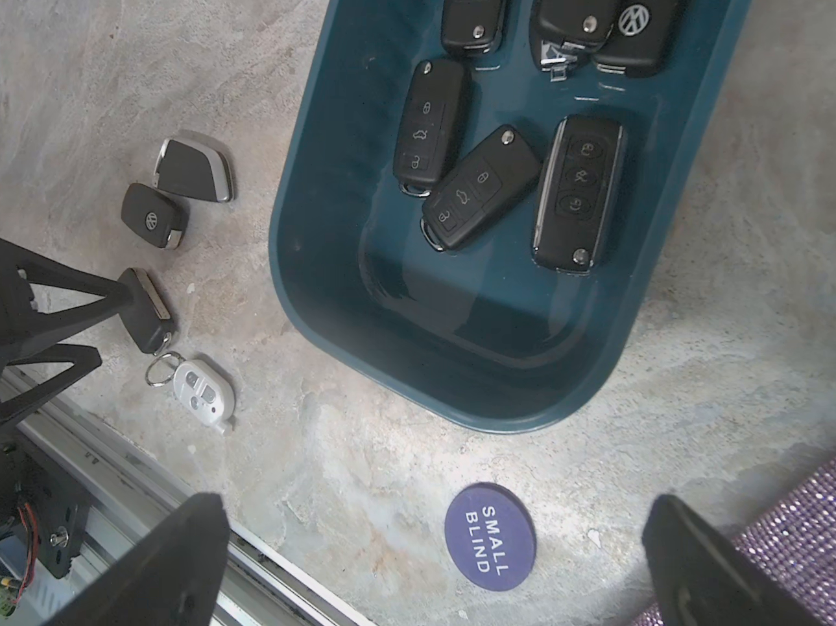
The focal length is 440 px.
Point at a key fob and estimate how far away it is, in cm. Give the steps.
Location: (495, 173)
Edge pixels: (456, 166), (499, 218)
Span in the image = √((499 - 456)² + (218 - 166)²) = 67 px
Real span ≈ 3.4 cm
Distance from the camera = focal length × real span / span in the image = 440 × 3.4 / 67 = 22.3 cm
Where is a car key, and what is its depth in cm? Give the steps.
Location: (434, 115)
Edge pixels: (400, 120), (460, 134)
Span in the image = √((460 - 400)² + (134 - 120)²) = 62 px
Real span ≈ 3.5 cm
Distance from the camera = focal length × real span / span in the image = 440 × 3.5 / 62 = 24.8 cm
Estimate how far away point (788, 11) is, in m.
0.188
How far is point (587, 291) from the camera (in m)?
0.212
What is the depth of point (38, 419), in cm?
41.5
